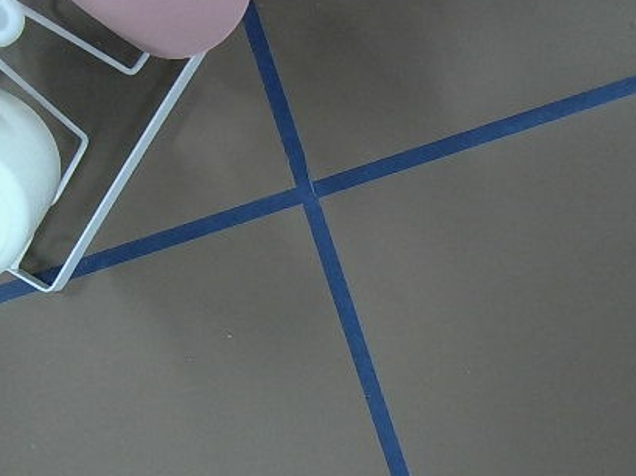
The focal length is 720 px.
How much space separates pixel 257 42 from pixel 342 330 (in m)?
0.17

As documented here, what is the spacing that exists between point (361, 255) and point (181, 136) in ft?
0.40

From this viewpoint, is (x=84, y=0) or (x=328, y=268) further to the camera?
(x=328, y=268)

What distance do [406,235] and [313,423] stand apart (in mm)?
118

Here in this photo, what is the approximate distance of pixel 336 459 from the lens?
1.321ft

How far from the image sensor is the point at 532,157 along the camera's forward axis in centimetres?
40.8

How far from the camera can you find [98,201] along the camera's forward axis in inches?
16.27

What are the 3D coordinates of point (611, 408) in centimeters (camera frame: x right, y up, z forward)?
(16.4, -9.5, 39.9)

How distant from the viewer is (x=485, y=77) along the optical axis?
1.349 ft

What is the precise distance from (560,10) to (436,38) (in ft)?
0.24

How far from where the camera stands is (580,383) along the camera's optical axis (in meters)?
0.40

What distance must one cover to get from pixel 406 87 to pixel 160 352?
0.20 metres

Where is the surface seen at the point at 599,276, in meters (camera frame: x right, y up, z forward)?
(0.158, -0.021, 0.403)

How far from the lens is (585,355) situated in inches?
15.79

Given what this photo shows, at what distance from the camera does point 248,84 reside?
0.41 meters

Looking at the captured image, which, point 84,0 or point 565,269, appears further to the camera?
point 565,269

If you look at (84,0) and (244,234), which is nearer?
(84,0)

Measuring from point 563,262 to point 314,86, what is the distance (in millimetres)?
172

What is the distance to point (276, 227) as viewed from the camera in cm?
41.1

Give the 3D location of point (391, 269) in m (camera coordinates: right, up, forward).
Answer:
(0.041, -0.018, 0.407)

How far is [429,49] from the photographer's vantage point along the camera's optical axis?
1.355 feet
